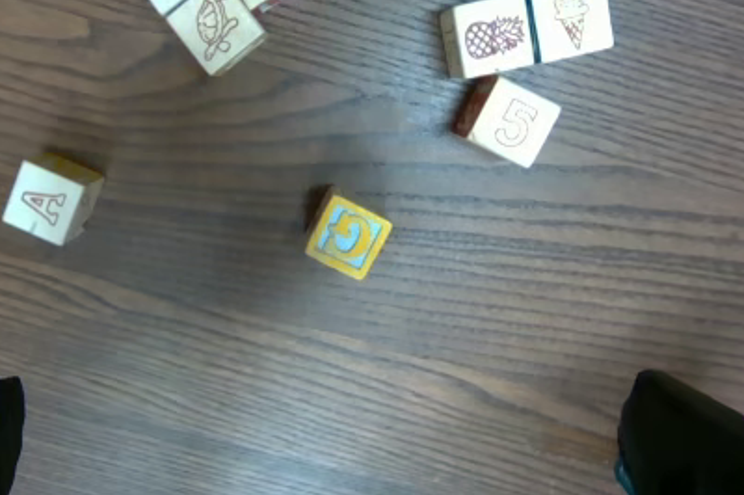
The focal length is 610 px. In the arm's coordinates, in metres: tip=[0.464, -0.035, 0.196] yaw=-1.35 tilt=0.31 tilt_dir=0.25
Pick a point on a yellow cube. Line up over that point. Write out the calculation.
Yellow cube: pixel (352, 229)
Going straight down, the gripper lands at: (299, 199)
Error right in the image ≈ 0.023 m
Error up in the image ≈ -0.008 m
Image right, in the arm's axes = (cos(yaw), sin(yaw)) = (cos(-1.35), sin(-1.35)) = (0.219, -0.976)
Image up, in the arm's axes = (-sin(yaw), cos(yaw)) = (0.976, 0.219)
Move = error right × image right + error up × image up = 0.023 × (0.219, -0.976) + (-0.008) × (0.976, 0.219) = (-0.003, -0.024) m
New position = tip + move = (0.464, -0.035) + (-0.003, -0.024) = (0.461, -0.059) m
Distance to move = √((-0.003)² + (-0.024)²) = 0.024 m
Lined up before the move (within 0.02 m)? 0.024 ≥ 0.02, so no
